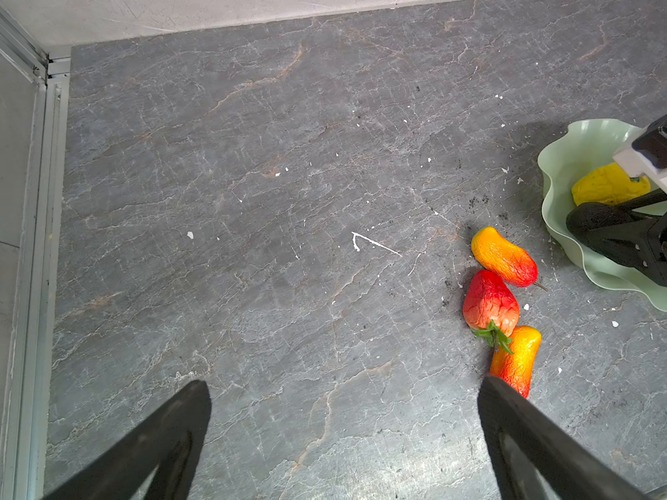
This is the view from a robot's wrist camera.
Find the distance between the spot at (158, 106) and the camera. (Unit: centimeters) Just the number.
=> 40.9
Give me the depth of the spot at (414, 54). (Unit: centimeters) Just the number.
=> 44.9
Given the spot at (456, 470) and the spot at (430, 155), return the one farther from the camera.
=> spot at (430, 155)
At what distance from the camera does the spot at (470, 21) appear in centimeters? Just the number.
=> 47.4
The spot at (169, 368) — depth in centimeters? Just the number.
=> 31.7
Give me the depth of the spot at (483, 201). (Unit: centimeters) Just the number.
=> 37.9
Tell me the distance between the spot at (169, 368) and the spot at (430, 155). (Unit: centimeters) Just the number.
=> 41.2
